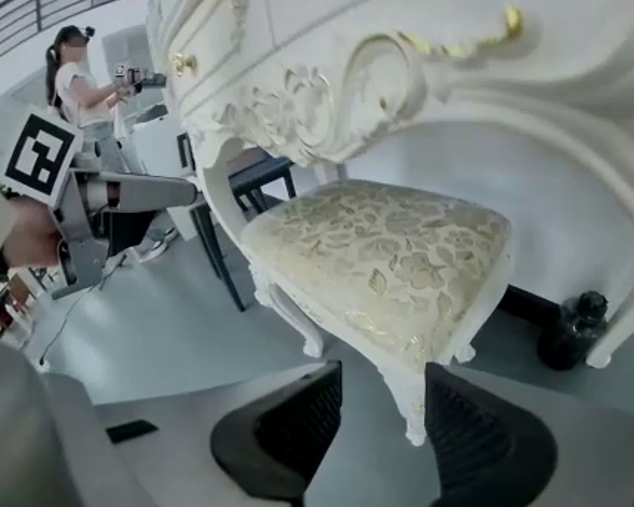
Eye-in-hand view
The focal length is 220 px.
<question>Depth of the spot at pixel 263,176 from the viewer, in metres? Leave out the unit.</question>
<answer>0.681</answer>
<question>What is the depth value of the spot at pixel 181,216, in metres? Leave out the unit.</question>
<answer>1.405</answer>
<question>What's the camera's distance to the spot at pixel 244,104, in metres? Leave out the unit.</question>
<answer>0.199</answer>
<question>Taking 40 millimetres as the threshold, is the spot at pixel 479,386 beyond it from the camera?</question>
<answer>yep</answer>
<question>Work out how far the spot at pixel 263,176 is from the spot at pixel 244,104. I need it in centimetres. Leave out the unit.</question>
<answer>49.9</answer>
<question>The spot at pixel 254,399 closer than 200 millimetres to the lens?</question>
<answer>yep</answer>
